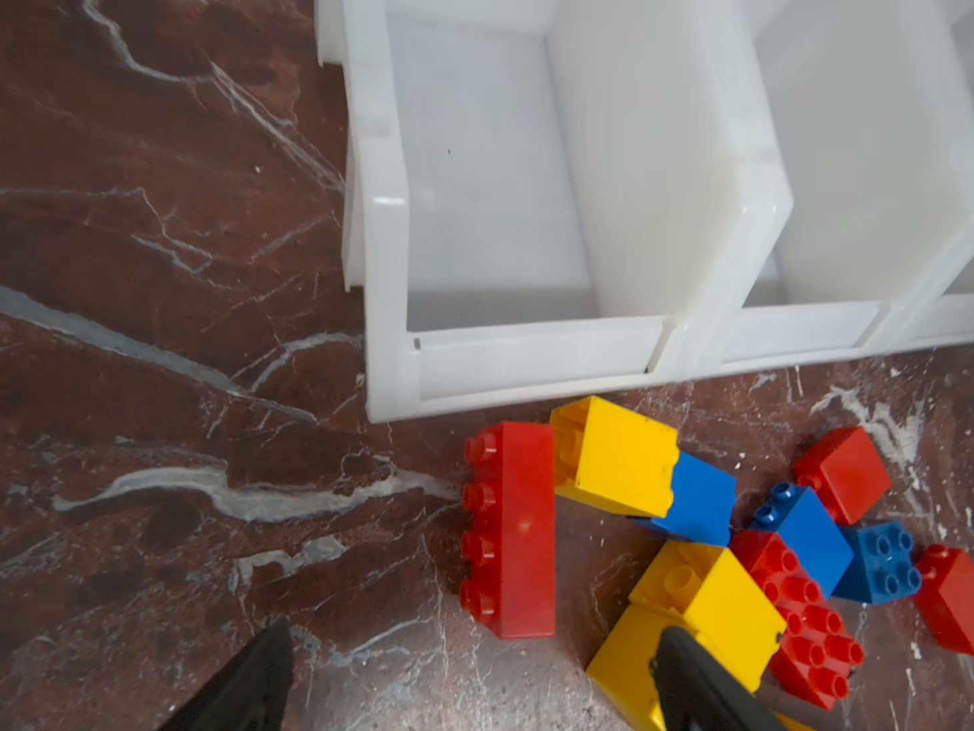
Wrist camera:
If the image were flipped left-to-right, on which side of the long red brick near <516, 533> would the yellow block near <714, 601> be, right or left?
Left
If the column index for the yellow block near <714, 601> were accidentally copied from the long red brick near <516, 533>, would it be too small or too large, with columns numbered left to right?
Too small
